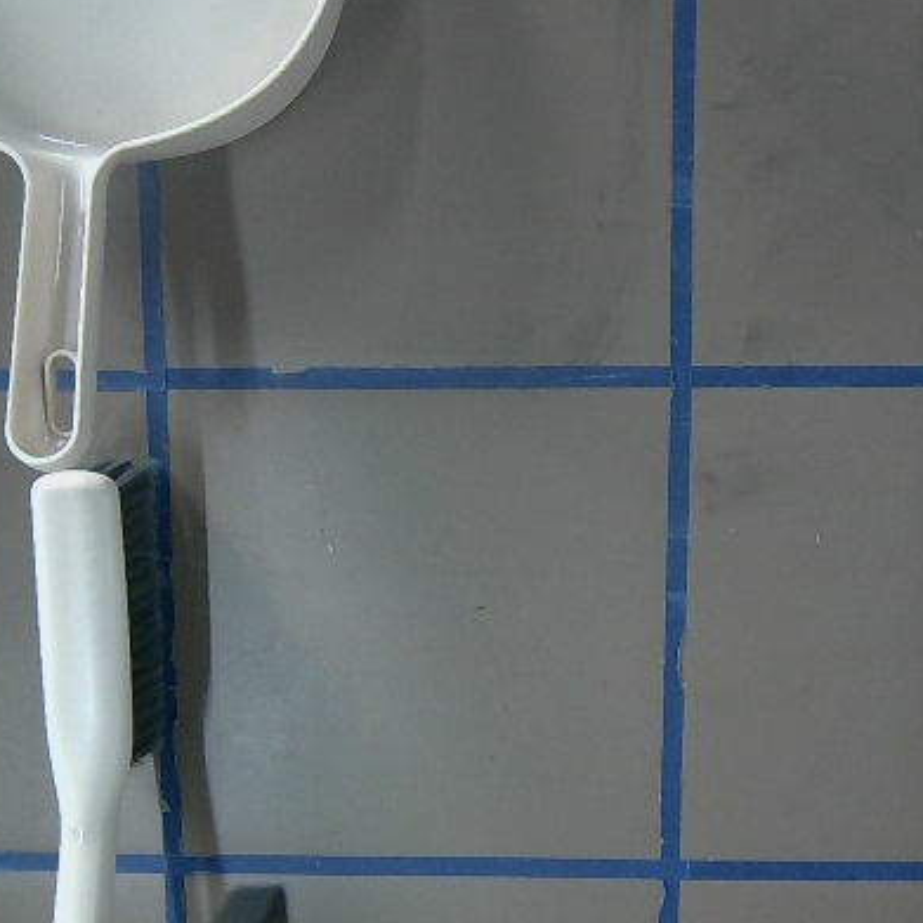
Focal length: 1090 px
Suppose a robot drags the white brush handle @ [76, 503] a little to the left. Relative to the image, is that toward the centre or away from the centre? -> Away from the centre
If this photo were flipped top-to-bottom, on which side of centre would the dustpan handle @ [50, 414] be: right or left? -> Left
